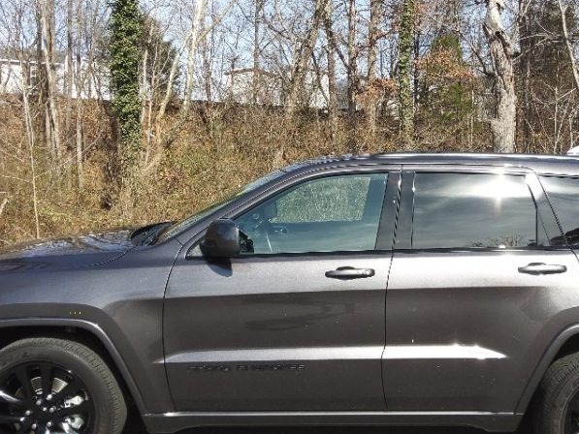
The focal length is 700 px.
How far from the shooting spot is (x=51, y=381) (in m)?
3.83

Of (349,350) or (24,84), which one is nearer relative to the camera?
(349,350)

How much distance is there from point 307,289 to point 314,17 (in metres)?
18.1

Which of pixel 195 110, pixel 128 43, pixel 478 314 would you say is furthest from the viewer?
pixel 195 110

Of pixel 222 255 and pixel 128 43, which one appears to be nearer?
pixel 222 255

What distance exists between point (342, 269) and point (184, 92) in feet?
61.2

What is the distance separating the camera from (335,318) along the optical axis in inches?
143

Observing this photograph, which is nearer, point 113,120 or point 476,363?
point 476,363

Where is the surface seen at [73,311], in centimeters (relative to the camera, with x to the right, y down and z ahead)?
(-112, 49, 375)

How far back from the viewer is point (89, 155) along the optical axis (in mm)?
22631

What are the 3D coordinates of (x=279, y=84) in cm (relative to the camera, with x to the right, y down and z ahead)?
(-31, -428, 2237)

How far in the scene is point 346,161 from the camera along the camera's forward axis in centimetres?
401

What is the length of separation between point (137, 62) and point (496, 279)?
1672 cm

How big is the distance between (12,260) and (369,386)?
2.12 m

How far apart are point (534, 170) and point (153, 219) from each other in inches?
408

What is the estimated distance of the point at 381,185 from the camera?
3.92 metres

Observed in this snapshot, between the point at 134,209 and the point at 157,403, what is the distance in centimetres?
1000

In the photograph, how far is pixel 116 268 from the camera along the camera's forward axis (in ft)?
12.5

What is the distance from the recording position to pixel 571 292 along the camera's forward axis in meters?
3.53

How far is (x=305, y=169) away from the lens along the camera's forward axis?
13.1ft

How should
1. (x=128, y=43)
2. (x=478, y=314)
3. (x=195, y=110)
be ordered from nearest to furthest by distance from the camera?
(x=478, y=314) → (x=128, y=43) → (x=195, y=110)

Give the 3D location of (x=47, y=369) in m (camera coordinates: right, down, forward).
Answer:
(-1.27, 0.80, 3.82)

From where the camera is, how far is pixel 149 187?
13784 millimetres
